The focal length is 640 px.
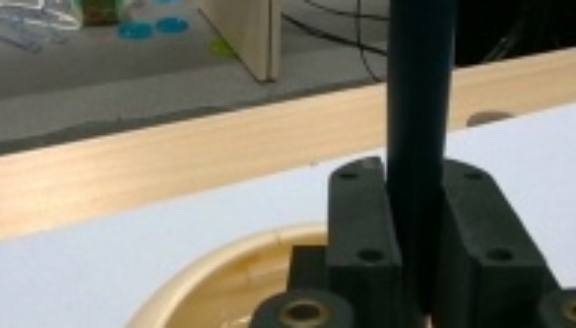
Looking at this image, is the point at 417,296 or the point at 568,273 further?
the point at 568,273

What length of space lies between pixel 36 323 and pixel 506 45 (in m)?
1.31

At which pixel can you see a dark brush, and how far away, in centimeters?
[420,110], 9.0 centimeters

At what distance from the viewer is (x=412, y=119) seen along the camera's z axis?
90 mm

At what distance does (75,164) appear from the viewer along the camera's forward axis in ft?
1.23

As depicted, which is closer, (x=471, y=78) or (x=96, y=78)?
(x=471, y=78)

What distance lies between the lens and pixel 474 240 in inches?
3.20

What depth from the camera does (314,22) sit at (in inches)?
80.58

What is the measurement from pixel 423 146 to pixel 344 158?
0.26 meters

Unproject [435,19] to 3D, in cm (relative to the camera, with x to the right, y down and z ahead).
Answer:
(2.0, -1.9, 8.4)

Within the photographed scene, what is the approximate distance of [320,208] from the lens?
0.32 meters

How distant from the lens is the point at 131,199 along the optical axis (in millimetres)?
349

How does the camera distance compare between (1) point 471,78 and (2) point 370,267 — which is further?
(1) point 471,78

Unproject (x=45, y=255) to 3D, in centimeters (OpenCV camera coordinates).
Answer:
(-10.3, 4.0, 28.8)

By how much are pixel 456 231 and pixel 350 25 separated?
6.647 feet

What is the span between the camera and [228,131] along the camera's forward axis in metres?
0.41

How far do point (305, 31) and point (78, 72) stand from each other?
0.68m

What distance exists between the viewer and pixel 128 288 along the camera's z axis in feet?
0.89
